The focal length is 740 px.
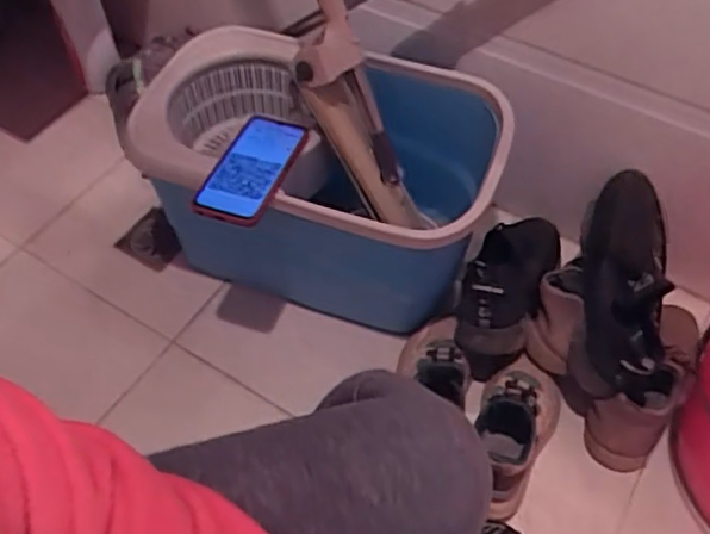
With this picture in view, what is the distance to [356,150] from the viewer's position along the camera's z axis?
0.936 m

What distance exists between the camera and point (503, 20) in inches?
37.67

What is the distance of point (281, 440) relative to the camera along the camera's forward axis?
415 millimetres

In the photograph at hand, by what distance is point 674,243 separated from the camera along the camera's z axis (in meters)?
1.033

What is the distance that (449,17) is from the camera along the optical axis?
3.168 ft

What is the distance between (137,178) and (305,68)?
504mm

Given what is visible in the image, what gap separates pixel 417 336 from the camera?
39.10 inches

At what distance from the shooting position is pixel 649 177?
978 millimetres

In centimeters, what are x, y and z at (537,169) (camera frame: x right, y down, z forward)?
(26.6, -14.1, 107.7)

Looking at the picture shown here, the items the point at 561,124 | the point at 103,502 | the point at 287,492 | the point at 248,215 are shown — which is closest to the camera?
the point at 103,502

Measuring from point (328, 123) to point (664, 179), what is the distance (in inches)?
17.64

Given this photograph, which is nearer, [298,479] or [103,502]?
[103,502]

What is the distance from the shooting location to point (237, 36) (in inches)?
38.72

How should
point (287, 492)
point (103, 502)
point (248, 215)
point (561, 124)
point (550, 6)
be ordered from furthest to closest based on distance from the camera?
1. point (561, 124)
2. point (550, 6)
3. point (248, 215)
4. point (287, 492)
5. point (103, 502)

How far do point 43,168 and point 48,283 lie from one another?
0.237m

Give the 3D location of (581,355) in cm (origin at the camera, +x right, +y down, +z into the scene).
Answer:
(28.1, 11.0, 91.4)

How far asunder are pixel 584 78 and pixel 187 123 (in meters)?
0.536

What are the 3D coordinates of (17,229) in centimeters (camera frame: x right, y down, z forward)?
(-53.0, -5.9, 116.0)

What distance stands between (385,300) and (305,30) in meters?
0.368

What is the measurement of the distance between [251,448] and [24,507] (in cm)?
13.1

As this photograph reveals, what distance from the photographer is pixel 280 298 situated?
107.1 centimetres

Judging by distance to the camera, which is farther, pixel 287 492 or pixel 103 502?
pixel 287 492
